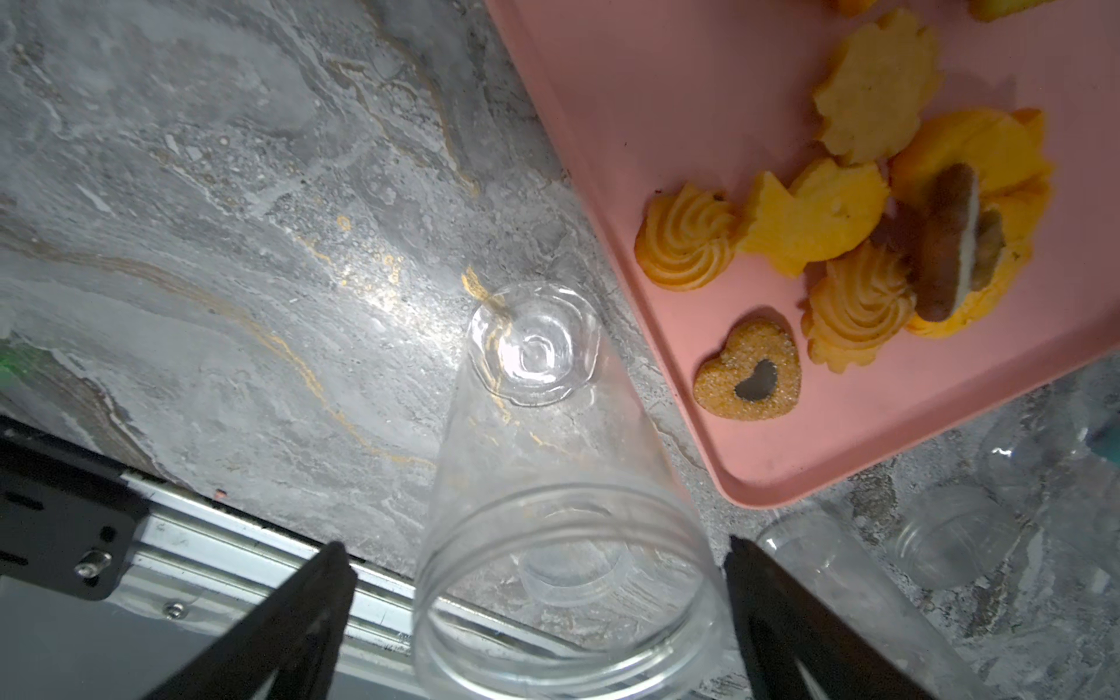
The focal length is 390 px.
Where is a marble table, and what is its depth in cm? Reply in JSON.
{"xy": [212, 212], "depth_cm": 15.0}
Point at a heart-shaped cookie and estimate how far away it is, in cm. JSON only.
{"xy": [748, 378], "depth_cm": 18.1}
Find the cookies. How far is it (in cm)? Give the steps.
Location: (849, 230)
Edges: (739, 235), (888, 195)
Size in the image = √((888 − 739)² + (235 − 195)²) = 154 px
Actual size ≈ 5.7 cm
Depth = focal length × actual size / size in the image = 390 × 5.7 / 154 = 14.4 cm
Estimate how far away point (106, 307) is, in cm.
16.1
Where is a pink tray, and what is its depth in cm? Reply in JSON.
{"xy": [667, 91], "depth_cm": 14.2}
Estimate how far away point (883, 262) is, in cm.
14.9
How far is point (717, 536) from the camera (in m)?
0.241
